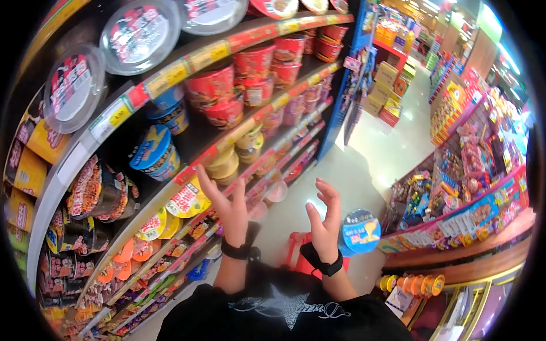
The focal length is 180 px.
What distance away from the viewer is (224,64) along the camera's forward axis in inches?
13.30

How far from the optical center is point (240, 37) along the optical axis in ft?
0.955

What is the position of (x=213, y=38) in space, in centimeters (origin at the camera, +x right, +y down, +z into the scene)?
(-11.3, -25.2, 25.5)

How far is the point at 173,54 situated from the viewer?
0.742 feet

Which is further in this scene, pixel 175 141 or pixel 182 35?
pixel 175 141

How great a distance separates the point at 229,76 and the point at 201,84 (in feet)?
0.223

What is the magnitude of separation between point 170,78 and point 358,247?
0.607 meters

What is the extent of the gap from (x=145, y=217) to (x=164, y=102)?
1.091 ft

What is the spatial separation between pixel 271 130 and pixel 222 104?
1.267ft

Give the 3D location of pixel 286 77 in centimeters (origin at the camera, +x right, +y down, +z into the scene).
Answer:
(4.6, -31.1, 53.5)

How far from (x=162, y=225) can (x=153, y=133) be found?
259 millimetres

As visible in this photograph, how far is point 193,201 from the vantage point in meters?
0.472

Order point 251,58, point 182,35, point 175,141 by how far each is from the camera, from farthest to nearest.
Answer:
point 175,141
point 251,58
point 182,35

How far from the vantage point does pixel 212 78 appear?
314 millimetres

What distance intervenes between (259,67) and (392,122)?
2253 millimetres

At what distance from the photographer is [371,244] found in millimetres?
440

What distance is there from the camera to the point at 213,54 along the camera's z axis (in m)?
0.275

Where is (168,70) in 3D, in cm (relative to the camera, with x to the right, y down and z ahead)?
(-18.2, -17.4, 23.4)

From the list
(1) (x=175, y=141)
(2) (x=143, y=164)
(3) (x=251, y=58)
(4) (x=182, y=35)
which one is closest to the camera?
(4) (x=182, y=35)

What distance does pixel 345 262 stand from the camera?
2.942ft

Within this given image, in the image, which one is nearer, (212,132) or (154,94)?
(154,94)

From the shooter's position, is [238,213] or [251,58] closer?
[238,213]

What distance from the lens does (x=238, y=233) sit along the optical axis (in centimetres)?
28.9
